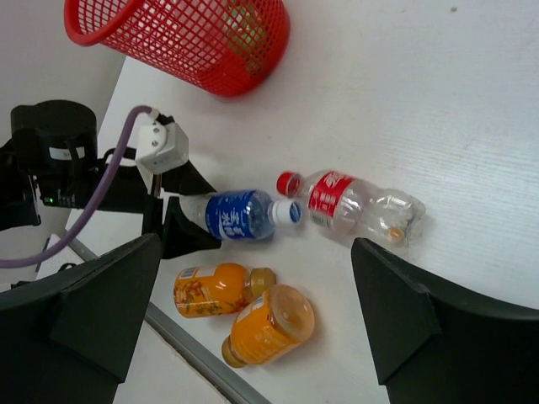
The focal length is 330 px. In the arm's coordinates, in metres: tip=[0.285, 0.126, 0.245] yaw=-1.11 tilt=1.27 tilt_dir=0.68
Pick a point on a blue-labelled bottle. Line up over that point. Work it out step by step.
Blue-labelled bottle: at (248, 214)
Spot straight below the gripper: (397, 281)
Gap right in the image ~ -0.130 m
Gap up in the image ~ 0.073 m
Image right, in the arm's axes = (cos(yaw), sin(yaw)) = (cos(-1.11), sin(-1.11)) = (0.445, -0.896)
Image up, in the arm's axes = (-sin(yaw), cos(yaw)) = (0.896, 0.445)
Move = gap right * image right + gap up * image up = -0.130 * (0.445, -0.896) + 0.073 * (0.896, 0.445) = (0.008, 0.149) m
Target = tip + move = (0.285, 0.126) + (0.008, 0.149) = (0.293, 0.275) m
Distance to move = sqrt(0.008**2 + 0.149**2) = 0.149 m
Lined up already (within 0.02 m)? 0.149 >= 0.02, so no
